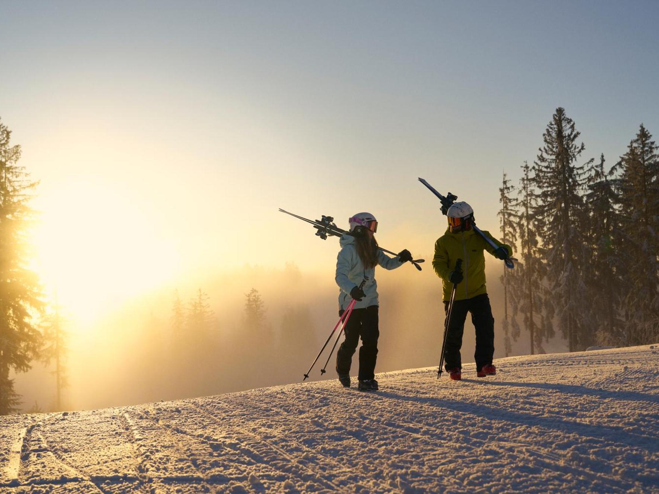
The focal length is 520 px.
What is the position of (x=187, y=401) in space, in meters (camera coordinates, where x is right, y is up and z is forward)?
(-1.92, -2.09, 7.10)

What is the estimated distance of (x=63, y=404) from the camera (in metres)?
46.2

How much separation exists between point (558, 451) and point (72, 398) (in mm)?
75093

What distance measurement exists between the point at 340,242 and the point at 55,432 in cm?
384

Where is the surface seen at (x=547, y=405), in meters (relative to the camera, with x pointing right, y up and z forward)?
(1.77, -1.29, 4.19)

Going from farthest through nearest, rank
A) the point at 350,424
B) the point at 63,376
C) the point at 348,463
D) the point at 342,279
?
the point at 63,376
the point at 342,279
the point at 350,424
the point at 348,463

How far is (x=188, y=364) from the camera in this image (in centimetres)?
7383

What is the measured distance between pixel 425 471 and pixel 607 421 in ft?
5.02

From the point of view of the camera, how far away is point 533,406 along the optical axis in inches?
166

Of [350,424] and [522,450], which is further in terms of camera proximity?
[350,424]

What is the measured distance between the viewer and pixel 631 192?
3660cm

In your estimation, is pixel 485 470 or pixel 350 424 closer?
pixel 485 470

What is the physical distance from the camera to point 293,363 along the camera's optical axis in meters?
79.0

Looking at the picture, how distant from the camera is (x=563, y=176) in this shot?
3366 cm

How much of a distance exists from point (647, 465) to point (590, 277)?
3567 centimetres

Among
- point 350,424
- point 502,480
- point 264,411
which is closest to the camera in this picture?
point 502,480

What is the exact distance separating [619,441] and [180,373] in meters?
74.9

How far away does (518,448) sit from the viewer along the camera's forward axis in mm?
3156

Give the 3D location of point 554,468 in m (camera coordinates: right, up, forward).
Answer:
(1.22, -1.20, 2.80)

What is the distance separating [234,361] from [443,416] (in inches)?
3111

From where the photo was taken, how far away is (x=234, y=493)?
9.52ft

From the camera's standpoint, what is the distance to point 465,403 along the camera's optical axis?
460cm
